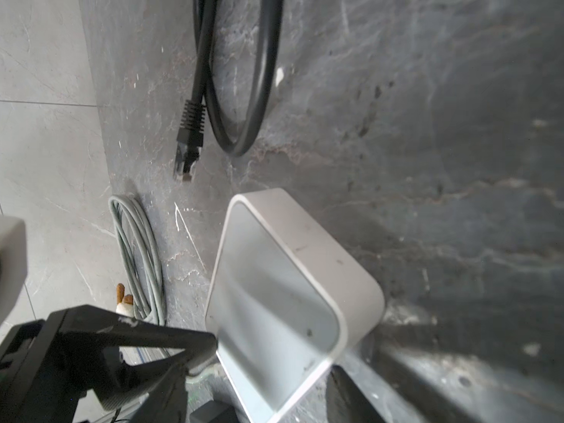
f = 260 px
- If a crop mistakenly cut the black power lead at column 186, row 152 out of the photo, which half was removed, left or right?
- Left
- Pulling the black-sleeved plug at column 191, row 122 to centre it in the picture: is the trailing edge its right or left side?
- Left
